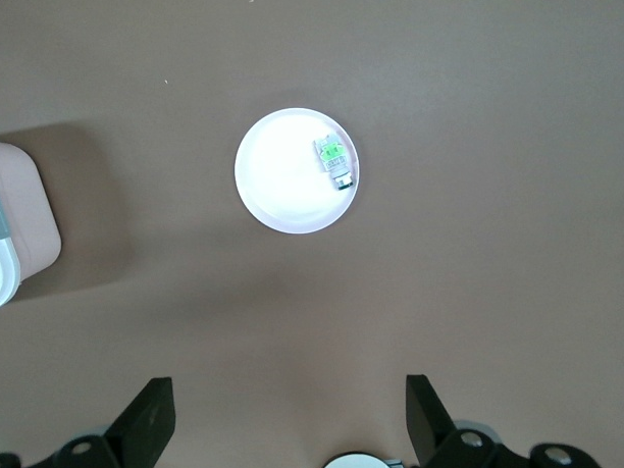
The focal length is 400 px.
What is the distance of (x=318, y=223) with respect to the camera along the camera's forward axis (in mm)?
606

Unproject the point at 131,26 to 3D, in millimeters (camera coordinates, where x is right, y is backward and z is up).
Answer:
(-258, -565, 297)

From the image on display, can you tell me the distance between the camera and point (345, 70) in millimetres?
572

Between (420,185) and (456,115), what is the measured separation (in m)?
0.113

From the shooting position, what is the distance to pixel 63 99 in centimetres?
58.7

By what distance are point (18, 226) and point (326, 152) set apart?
0.425 meters

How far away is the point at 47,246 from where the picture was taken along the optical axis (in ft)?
1.909

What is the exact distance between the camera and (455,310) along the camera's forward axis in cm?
64.2

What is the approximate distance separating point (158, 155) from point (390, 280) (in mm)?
409

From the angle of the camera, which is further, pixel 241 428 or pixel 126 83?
pixel 241 428

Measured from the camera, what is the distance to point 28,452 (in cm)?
71.3

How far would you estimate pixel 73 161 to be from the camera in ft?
1.985

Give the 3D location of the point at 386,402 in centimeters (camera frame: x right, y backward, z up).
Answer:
(13.0, -67.8, -29.3)

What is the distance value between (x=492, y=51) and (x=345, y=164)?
0.267 metres

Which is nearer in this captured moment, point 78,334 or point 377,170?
point 377,170

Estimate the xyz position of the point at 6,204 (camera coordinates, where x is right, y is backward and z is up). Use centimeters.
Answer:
(-39.0, -50.4, 3.8)

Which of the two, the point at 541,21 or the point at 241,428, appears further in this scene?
the point at 241,428

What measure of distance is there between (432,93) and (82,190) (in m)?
0.553

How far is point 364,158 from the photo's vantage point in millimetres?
596

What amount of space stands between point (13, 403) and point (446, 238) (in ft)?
2.616

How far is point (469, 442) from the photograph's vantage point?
0.101 metres
